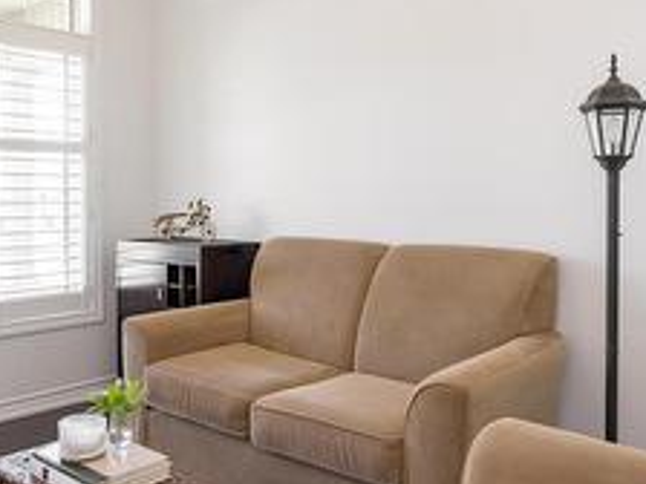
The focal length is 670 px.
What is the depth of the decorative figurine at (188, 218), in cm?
387.9
